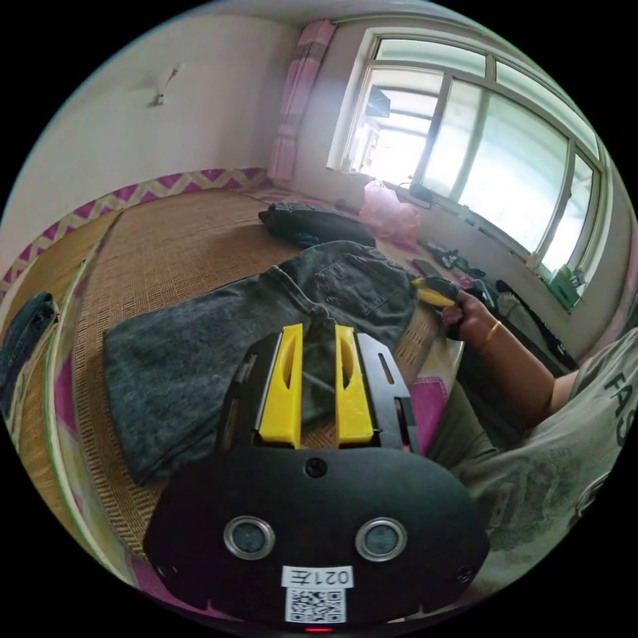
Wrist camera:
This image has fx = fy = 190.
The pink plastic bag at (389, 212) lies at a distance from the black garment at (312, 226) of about 51.4 cm.
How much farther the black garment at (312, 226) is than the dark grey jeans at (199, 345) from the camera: 32.2 cm.
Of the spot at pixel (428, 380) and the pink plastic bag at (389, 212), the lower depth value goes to the spot at pixel (428, 380).
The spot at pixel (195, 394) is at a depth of 18.8 cm.
